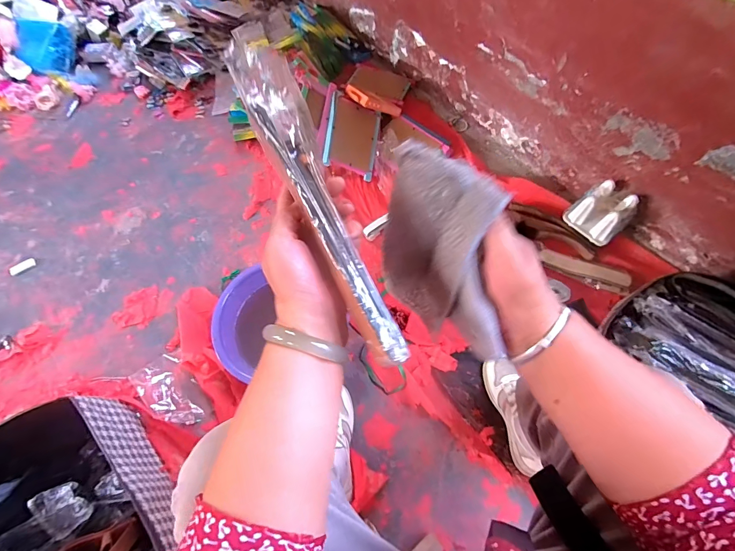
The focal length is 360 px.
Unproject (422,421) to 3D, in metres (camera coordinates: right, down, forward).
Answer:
(0.121, 0.322, 0.782)

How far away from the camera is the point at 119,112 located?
127.1 cm

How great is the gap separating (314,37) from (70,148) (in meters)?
0.91

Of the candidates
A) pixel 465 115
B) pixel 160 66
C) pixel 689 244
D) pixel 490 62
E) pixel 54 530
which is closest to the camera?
pixel 54 530

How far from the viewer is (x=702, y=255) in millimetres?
833

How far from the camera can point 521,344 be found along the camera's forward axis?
293 mm

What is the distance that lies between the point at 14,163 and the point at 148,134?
426mm

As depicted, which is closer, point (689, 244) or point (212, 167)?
point (689, 244)

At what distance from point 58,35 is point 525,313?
6.243 ft

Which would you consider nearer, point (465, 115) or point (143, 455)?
point (143, 455)

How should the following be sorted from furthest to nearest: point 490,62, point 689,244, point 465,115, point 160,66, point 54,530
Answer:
point 160,66 → point 465,115 → point 490,62 → point 689,244 → point 54,530

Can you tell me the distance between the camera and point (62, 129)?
1225 mm

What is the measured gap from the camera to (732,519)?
0.23m

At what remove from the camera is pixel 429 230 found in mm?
308

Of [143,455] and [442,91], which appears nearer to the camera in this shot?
[143,455]

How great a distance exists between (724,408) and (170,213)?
1.34 meters

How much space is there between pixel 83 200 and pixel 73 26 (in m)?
0.83

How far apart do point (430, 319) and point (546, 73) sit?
2.718 feet

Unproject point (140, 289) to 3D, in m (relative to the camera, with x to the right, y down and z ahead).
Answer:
(-0.605, 0.037, 0.947)

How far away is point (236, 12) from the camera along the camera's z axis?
126.3 centimetres

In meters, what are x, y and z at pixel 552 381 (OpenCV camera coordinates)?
(0.147, 0.084, 0.282)

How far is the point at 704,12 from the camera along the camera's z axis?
603mm

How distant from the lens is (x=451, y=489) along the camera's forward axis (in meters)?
0.71
